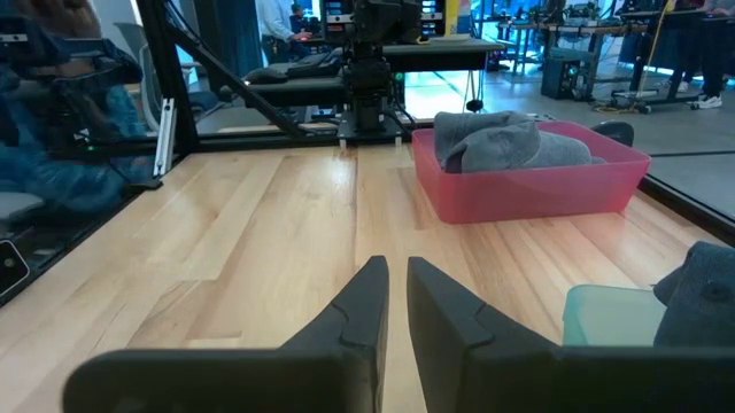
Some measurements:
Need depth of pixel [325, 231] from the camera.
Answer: 44 cm
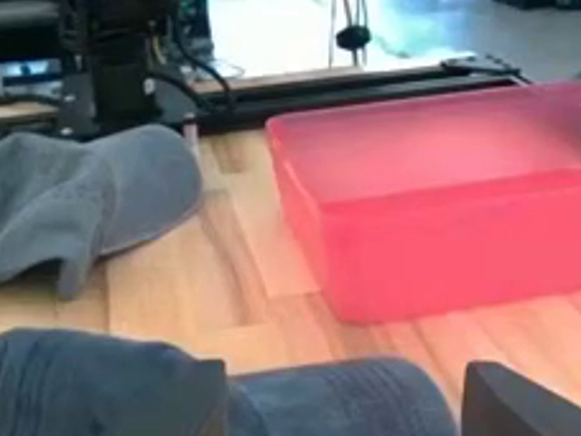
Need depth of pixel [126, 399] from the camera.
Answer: 29 cm
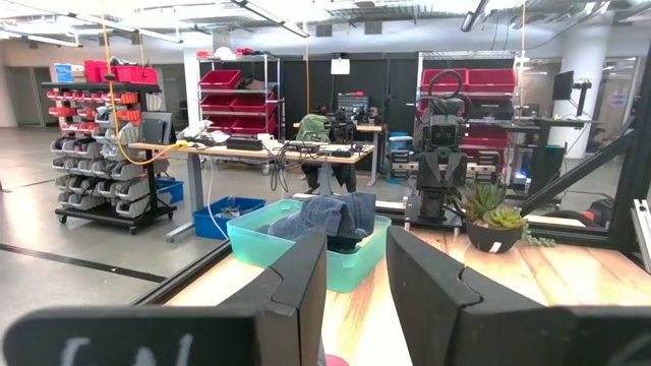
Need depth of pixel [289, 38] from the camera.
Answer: 508 cm
